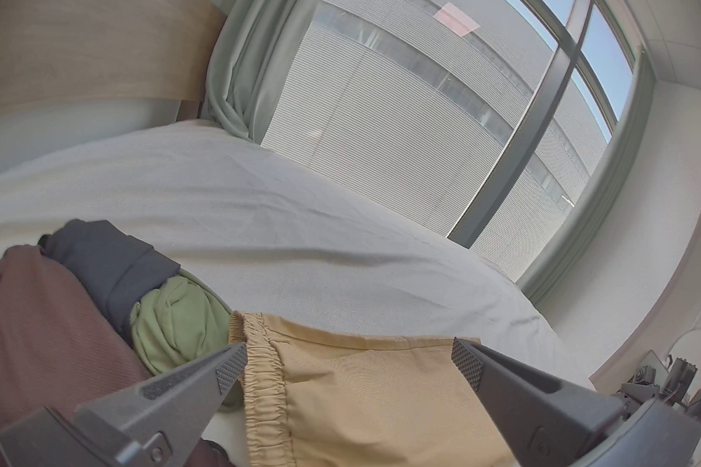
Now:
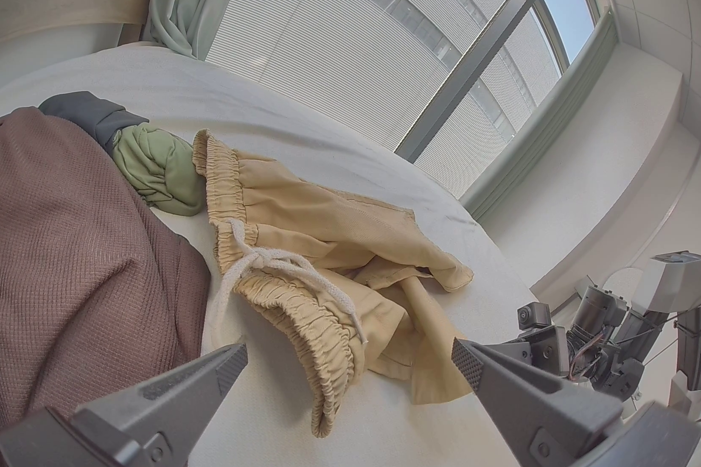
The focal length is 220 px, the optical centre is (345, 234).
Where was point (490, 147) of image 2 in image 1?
[548, 223]
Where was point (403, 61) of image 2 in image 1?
[457, 142]
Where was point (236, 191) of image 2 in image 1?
[282, 435]
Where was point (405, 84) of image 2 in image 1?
[459, 165]
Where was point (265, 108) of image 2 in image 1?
[319, 210]
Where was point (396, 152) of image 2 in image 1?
[451, 236]
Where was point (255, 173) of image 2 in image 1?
[305, 414]
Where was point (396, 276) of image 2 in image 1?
out of view
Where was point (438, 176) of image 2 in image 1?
[496, 258]
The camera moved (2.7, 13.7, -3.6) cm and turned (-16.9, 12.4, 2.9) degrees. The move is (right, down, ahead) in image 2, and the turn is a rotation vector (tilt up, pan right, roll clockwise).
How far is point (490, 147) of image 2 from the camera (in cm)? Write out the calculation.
Same point in image 1: (548, 223)
Lens distortion: too large to triangulate
Depth by eye ≈ 150.2 cm
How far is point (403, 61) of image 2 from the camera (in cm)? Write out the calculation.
Same point in image 1: (457, 142)
Lens distortion: too large to triangulate
Depth by eye ≈ 104.4 cm
